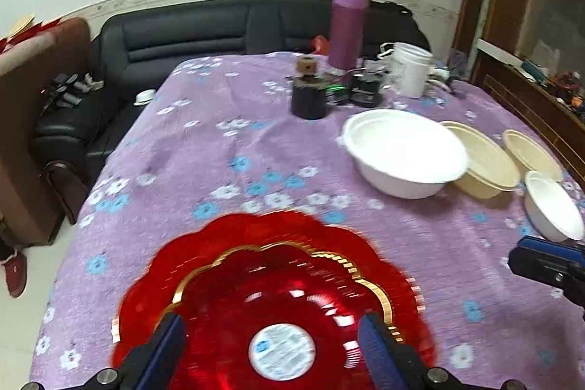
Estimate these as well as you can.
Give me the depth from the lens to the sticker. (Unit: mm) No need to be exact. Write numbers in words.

two hundred one millimetres

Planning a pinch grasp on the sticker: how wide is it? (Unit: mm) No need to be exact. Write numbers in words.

forty-eight millimetres

